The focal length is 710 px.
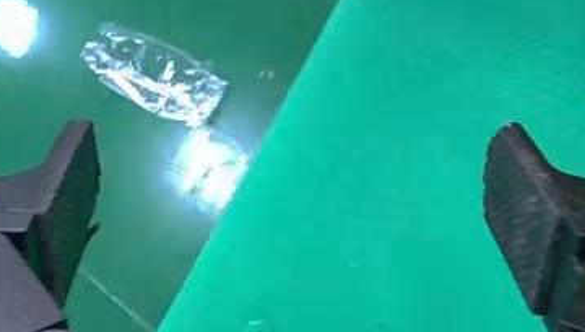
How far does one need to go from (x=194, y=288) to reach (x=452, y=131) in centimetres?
14.0

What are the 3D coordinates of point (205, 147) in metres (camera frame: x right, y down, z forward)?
(-0.042, -0.009, 0.338)

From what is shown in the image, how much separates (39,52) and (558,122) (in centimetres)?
27.7

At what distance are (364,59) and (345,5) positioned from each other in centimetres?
2.5

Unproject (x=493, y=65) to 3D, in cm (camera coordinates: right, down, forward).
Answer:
(7.7, -3.9, 27.4)

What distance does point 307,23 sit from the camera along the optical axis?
12.35 inches

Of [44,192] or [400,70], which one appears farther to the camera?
[400,70]

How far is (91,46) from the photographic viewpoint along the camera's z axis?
0.374 meters

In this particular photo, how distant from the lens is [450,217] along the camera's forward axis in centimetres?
28.2

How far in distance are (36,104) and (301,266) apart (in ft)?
0.615

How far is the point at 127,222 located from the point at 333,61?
0.456ft

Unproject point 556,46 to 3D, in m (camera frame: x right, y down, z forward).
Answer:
(0.097, -0.044, 0.264)

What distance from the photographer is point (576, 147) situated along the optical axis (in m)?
0.262

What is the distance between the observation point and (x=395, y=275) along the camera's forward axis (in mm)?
292

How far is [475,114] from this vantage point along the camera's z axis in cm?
27.7

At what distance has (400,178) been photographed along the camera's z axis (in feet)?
0.953

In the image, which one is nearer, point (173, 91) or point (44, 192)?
point (44, 192)

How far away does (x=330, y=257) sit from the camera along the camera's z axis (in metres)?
0.304

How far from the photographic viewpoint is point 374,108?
11.63 inches

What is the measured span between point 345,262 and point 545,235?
0.173 meters

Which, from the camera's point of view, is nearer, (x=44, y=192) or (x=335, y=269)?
(x=44, y=192)
